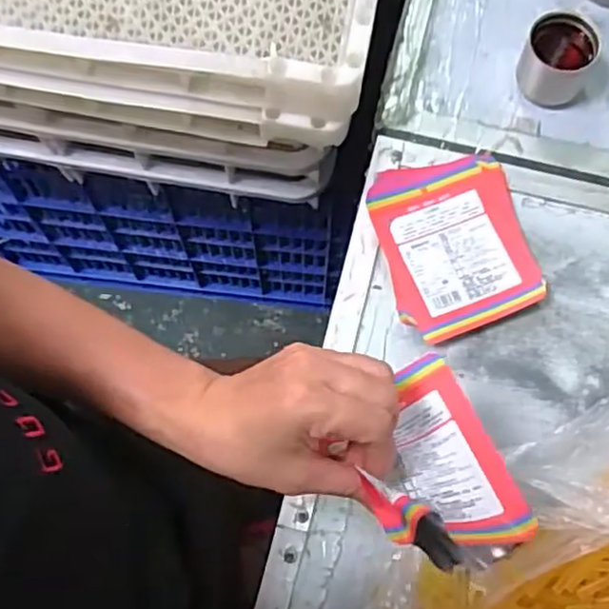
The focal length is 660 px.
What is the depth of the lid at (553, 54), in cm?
60.1
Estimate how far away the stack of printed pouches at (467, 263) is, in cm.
56.8
